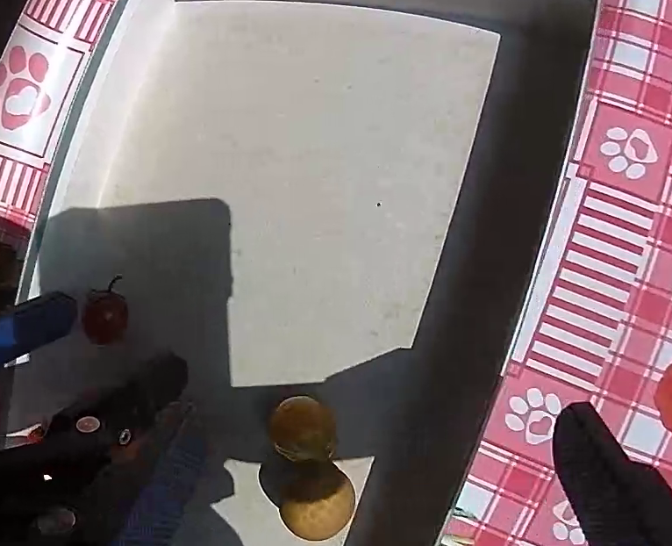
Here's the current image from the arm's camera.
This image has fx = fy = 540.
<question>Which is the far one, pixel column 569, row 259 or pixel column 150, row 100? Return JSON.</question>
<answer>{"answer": "pixel column 150, row 100"}</answer>
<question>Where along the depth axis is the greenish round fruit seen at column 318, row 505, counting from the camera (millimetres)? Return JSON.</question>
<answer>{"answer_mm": 170}</answer>
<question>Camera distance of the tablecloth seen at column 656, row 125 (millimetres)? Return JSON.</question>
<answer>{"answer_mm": 159}</answer>
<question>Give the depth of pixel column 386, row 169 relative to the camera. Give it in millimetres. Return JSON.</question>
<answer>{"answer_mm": 196}</answer>
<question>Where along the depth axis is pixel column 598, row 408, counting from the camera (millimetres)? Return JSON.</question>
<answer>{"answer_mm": 160}</answer>
